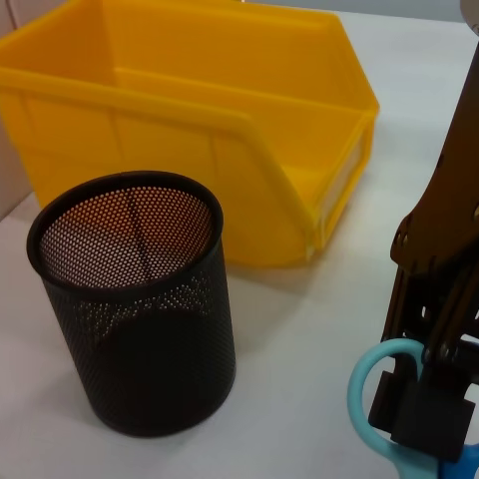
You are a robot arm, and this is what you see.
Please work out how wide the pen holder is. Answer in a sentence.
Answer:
Width-wise, the pen holder comes in at 76 mm.
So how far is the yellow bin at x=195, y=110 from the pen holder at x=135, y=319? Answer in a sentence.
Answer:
Measured point to point, the yellow bin and the pen holder are 118 mm apart.
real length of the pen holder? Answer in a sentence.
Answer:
In real life, the pen holder is about 130 mm long.
